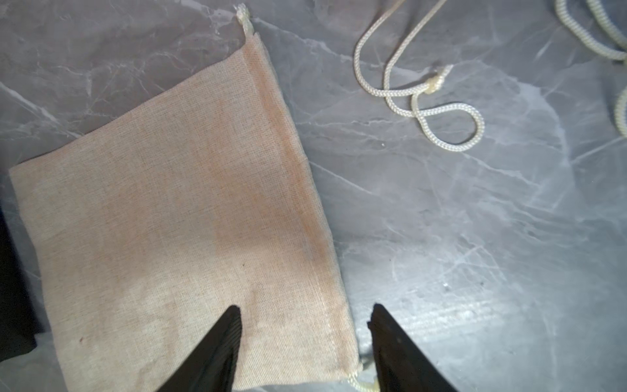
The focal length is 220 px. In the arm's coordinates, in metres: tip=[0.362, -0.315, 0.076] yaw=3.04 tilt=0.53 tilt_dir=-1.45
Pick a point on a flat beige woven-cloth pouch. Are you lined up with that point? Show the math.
Flat beige woven-cloth pouch: pixel (176, 203)
Going straight down, the gripper lands at: (317, 274)
Gap right in the picture ~ -0.108 m
Gap up in the picture ~ 0.046 m
Picture right, in the arm's axes = (cos(yaw), sin(yaw)) = (cos(3.04), sin(3.04)) = (-0.995, 0.101)
Picture up, in the arm's axes = (-sin(yaw), cos(yaw)) = (-0.101, -0.995)
Move = gap right * picture right + gap up * picture up = -0.108 * (-0.995, 0.101) + 0.046 * (-0.101, -0.995) = (0.103, -0.057) m
Goal = tip + move = (0.362, -0.315) + (0.103, -0.057) = (0.465, -0.372) m
Length of the move = sqrt(0.103**2 + (-0.057)**2) = 0.118 m
Lined up (within 0.02 m)? 0.118 >= 0.02, so no
